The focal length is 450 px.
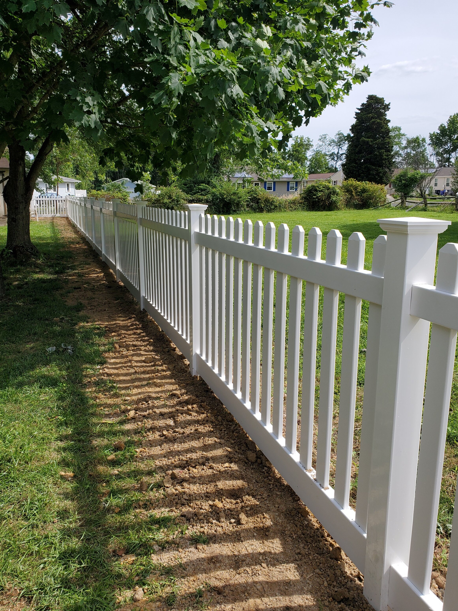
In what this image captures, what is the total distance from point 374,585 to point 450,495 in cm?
94

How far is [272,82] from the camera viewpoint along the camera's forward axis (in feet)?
13.1

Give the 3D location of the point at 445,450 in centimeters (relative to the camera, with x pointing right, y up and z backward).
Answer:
(145, -97, -304)

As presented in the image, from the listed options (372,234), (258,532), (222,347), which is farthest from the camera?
(372,234)

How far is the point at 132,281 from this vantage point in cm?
788

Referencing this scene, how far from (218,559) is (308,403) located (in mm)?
902

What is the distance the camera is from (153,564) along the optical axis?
2.22 metres

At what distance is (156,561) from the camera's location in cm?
225

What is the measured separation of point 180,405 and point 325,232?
36.7 feet

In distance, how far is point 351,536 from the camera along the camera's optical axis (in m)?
2.11

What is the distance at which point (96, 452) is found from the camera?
10.4 feet

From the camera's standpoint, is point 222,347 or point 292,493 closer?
point 292,493

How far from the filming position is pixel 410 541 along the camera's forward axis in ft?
6.03

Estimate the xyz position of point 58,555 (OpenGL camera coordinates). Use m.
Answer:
(-0.84, -1.23, -2.25)

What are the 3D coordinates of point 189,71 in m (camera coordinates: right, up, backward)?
(-0.31, 1.86, -3.61)

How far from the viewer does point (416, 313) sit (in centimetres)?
166

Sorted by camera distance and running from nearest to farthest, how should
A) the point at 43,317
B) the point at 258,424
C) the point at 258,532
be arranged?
the point at 258,532 → the point at 258,424 → the point at 43,317

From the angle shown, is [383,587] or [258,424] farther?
[258,424]

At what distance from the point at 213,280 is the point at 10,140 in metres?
3.39

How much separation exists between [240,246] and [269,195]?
31.2m

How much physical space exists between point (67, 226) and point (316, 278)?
25.1 meters

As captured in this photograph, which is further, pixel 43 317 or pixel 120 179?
pixel 120 179

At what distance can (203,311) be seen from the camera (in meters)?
4.24
